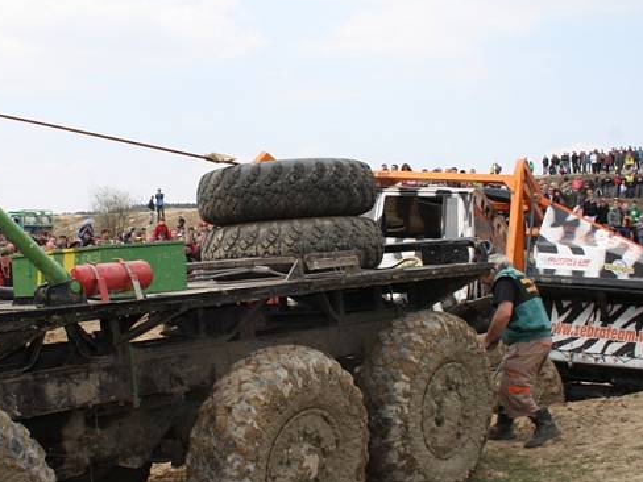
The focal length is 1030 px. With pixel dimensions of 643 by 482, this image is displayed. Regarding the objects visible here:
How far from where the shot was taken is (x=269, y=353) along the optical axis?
216 inches

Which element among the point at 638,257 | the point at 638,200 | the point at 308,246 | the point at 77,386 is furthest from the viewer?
the point at 638,200

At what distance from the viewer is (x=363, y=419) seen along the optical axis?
5.80 meters

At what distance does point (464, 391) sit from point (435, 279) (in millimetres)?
785

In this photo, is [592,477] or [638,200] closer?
[592,477]

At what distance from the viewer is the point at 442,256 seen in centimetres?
753

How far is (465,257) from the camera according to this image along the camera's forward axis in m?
7.57

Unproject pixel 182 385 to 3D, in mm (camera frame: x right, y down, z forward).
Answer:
(-739, 768, 5450)

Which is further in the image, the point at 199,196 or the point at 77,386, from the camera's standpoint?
the point at 199,196

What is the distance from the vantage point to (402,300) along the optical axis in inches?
281

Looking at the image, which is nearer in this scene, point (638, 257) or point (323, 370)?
point (323, 370)

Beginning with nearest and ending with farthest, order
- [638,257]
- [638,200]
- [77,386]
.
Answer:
1. [77,386]
2. [638,257]
3. [638,200]

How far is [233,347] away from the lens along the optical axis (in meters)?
5.77

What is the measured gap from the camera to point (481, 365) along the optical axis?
691 centimetres

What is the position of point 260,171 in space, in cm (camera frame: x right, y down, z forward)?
(-39, -44, 653)

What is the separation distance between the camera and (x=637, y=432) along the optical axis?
758cm

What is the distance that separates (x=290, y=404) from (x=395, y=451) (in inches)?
45.0

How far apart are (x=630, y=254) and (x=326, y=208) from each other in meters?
5.91

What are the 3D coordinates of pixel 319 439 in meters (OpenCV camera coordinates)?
(-0.01, 1.07, 5.54)

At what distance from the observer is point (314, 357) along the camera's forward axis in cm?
557

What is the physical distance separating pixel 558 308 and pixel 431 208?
6.16 ft

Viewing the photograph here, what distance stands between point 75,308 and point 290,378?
130cm

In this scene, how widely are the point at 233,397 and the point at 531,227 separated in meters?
7.96
